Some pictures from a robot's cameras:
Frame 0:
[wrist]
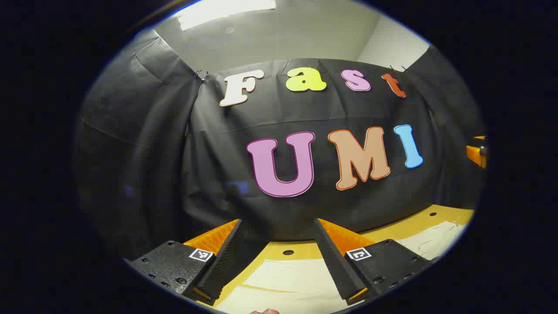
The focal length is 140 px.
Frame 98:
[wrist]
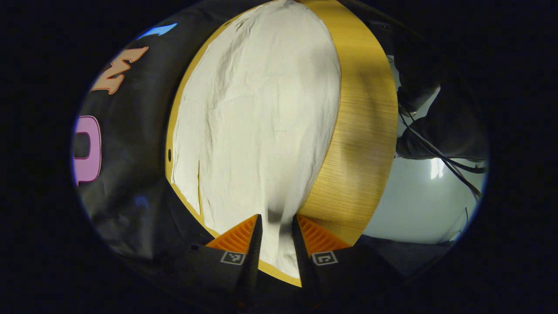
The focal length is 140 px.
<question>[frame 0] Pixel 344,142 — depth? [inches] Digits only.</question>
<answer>24.0</answer>
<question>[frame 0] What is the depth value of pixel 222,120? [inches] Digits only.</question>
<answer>30.2</answer>
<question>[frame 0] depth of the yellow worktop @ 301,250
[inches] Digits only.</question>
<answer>21.0</answer>
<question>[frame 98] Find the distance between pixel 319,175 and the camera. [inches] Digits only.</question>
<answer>4.8</answer>
